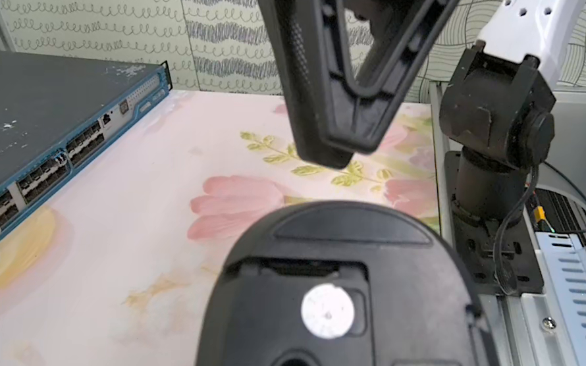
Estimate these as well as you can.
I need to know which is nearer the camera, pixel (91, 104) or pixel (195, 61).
pixel (91, 104)

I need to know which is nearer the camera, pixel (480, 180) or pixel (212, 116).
pixel (480, 180)

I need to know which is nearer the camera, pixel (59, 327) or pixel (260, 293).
pixel (260, 293)

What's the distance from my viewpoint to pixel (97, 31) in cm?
78.3 cm

